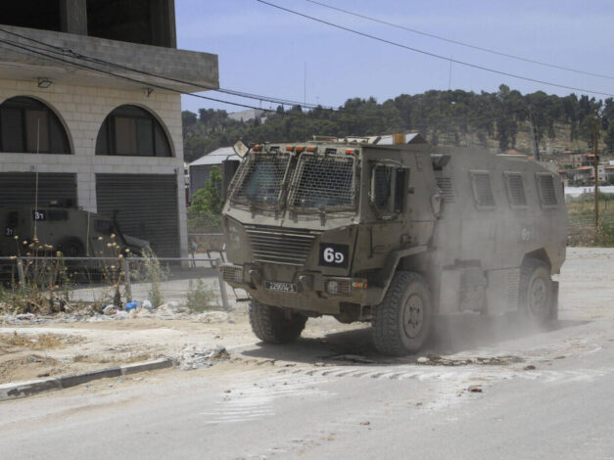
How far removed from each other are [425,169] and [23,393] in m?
5.57

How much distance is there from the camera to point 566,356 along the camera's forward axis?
9393 mm

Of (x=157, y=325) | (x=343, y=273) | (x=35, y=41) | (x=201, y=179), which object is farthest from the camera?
(x=201, y=179)

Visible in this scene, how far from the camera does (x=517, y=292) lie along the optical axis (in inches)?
467

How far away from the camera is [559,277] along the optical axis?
21.0m

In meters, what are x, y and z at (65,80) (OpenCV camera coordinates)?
(-7.21, -4.45, 22.81)

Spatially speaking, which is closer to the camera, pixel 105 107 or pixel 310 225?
pixel 310 225

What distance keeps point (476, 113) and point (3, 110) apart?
13.6 meters

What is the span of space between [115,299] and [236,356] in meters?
5.02

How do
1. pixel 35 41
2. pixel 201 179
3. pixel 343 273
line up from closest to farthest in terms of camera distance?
1. pixel 343 273
2. pixel 35 41
3. pixel 201 179

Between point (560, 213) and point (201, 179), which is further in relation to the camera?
point (201, 179)

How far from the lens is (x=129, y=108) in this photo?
2539 cm

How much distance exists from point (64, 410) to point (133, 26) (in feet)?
75.2

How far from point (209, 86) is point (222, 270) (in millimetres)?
16447

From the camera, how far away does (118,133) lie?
988 inches

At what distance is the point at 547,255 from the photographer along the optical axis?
41.6ft

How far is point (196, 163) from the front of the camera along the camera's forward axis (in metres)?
77.4

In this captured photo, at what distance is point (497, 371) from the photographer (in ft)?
28.0

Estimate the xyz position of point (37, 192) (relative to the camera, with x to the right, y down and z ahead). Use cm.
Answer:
(-783, -110, 2222)

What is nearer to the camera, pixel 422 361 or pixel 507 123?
pixel 422 361

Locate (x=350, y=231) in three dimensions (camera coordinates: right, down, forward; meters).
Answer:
(0.50, 0.02, 8.91)

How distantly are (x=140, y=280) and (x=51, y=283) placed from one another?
1.58 metres

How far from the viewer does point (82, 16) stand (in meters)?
23.3
